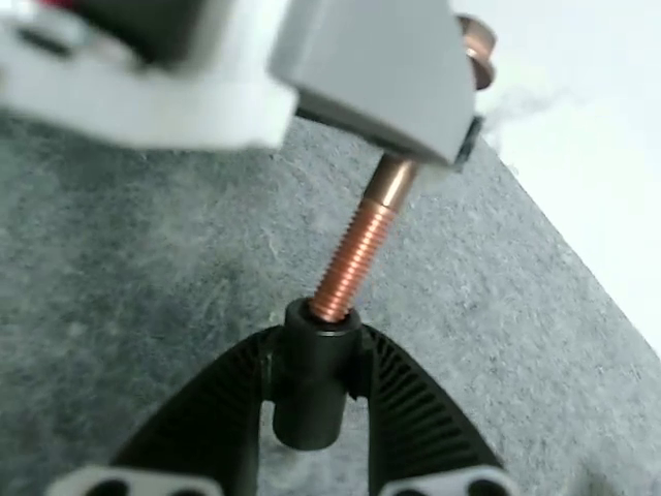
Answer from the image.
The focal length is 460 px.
A straight line from the sleeve @ [310, 398] to the spot at pixel [509, 154] would be 16 inches long.
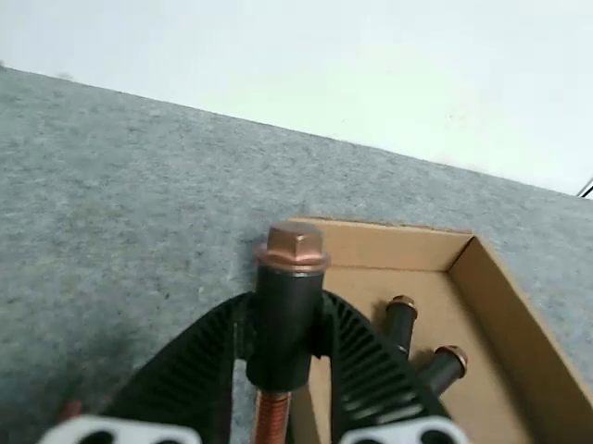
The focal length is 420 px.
A straight line from the box @ [390, 241] to the spot at pixel [519, 299] would be 3 inches long.
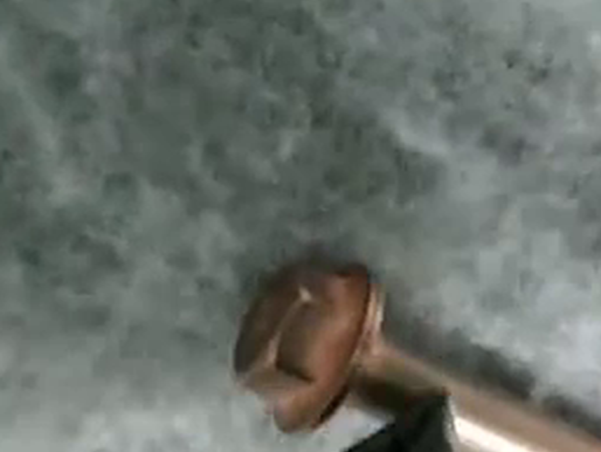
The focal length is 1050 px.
A straight line from the loose bolt @ [503, 436] to the spot at pixel [153, 141] would be 2 inches long.
